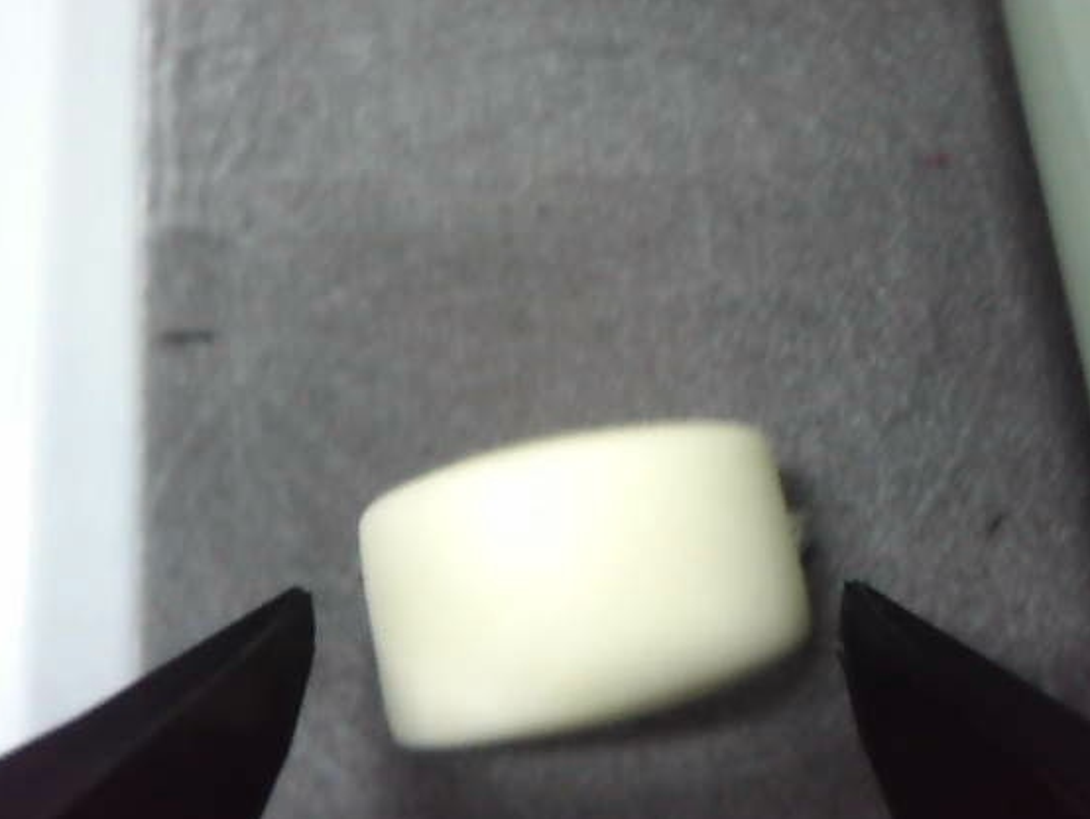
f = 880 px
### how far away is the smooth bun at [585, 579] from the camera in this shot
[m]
0.114 meters.

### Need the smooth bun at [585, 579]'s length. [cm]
6.3 centimeters.

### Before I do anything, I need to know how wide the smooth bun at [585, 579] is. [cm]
3.8 centimeters.

